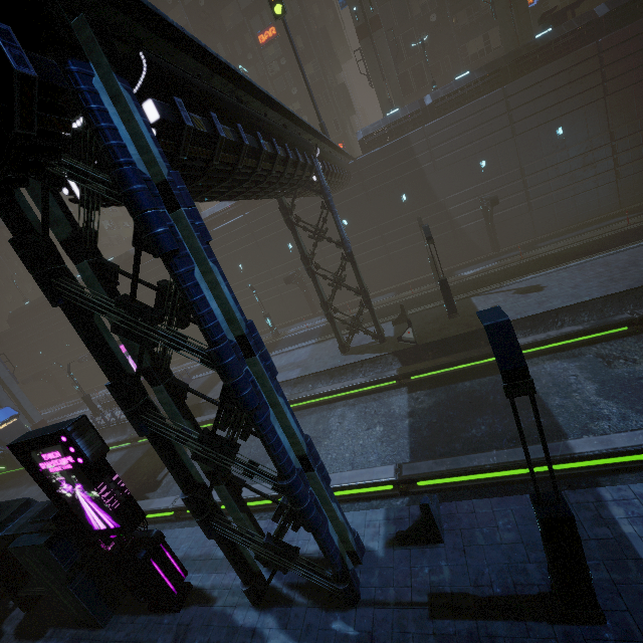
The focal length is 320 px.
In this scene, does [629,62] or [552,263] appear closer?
[552,263]

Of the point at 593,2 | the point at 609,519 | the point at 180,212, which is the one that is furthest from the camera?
the point at 593,2

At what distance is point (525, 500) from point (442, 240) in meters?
24.9

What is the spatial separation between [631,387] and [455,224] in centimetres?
2047

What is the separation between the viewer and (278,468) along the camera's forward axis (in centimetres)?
624

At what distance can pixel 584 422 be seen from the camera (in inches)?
412

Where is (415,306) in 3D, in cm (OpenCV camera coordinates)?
(688, -107, 2355)

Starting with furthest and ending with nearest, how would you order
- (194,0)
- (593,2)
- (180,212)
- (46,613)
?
(194,0), (593,2), (46,613), (180,212)

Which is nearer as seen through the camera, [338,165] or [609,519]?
[609,519]

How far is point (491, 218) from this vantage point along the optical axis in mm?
26516

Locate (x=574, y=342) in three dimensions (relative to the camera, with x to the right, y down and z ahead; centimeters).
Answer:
(1107, 90, 1409)

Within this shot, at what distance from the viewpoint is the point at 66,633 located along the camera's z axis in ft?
31.5

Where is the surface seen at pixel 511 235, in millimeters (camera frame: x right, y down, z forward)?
(16498, -7444, 27859)

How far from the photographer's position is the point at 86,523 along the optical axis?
849 centimetres

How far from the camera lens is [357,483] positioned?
1093cm

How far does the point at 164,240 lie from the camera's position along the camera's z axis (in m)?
4.97

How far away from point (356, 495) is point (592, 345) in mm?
11833

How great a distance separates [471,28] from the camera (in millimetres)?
31812

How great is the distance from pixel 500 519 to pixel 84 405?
4371cm

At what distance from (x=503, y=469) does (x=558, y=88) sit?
28.3 metres

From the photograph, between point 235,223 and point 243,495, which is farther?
point 235,223

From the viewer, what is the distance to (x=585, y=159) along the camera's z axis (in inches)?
973

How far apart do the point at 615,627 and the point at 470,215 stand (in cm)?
2776
